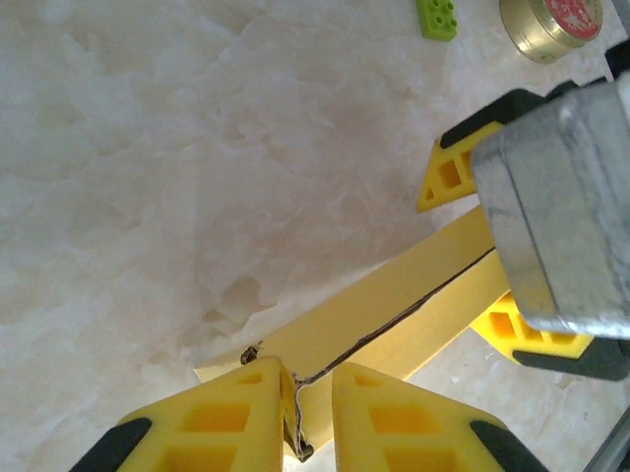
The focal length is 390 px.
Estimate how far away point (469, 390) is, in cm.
29.7
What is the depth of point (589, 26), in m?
0.372
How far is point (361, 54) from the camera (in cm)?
30.7
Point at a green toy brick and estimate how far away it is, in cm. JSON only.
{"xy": [438, 25], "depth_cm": 32.8}
